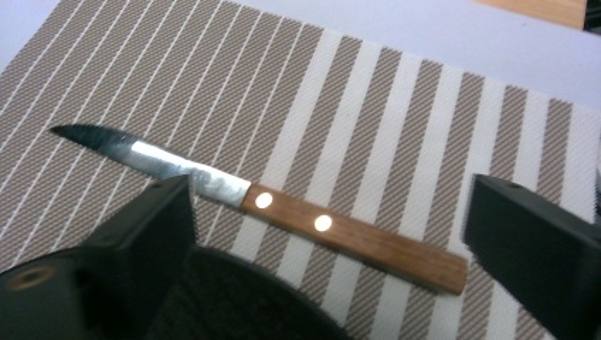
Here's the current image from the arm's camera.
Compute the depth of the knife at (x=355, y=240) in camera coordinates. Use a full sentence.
The knife at (x=355, y=240) has a depth from the camera of 12.6 centimeters.
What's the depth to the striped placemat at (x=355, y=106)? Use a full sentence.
The estimated depth of the striped placemat at (x=355, y=106) from the camera is 15.7 centimeters.
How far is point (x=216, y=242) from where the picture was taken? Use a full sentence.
The camera is separated from point (x=216, y=242) by 13.8 centimeters.
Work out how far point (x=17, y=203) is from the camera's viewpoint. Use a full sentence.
Point (x=17, y=203) appears at a camera distance of 14.4 centimeters.
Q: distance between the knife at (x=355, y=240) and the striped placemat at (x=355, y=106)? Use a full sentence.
The 3D distance between the knife at (x=355, y=240) and the striped placemat at (x=355, y=106) comes to 6.8 centimeters.
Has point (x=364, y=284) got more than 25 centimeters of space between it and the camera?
no
